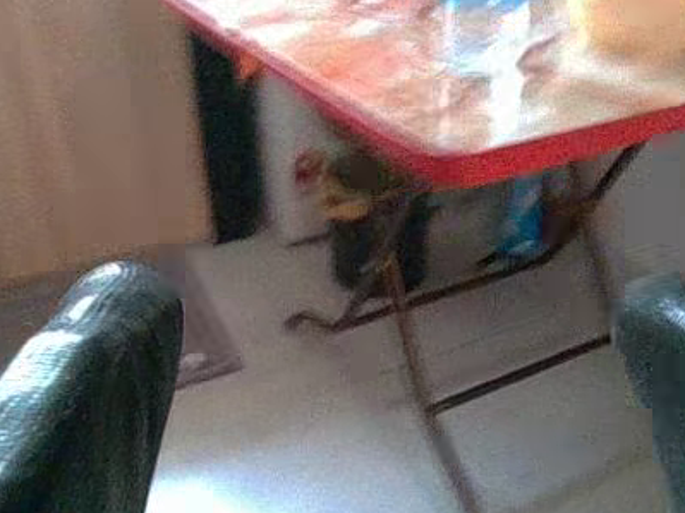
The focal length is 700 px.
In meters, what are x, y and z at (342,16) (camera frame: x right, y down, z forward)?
(0.000, -0.229, 0.669)

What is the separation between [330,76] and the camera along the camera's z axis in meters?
0.514

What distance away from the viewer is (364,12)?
2.206 ft

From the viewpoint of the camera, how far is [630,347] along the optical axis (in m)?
0.098

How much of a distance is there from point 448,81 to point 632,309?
42.4 centimetres

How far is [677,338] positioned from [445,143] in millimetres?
328

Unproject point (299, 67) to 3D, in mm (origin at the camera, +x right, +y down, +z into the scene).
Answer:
(-32, -144, 537)

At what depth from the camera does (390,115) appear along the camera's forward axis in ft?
1.457

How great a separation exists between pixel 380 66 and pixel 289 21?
6.43 inches

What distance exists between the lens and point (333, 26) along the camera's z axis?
0.634 metres

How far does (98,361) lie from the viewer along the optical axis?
0.246 feet

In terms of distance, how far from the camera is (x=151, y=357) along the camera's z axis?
0.280ft

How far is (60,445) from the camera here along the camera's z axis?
64 millimetres

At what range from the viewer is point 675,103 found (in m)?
0.451

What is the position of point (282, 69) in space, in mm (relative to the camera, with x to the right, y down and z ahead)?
(-46, -145, 547)
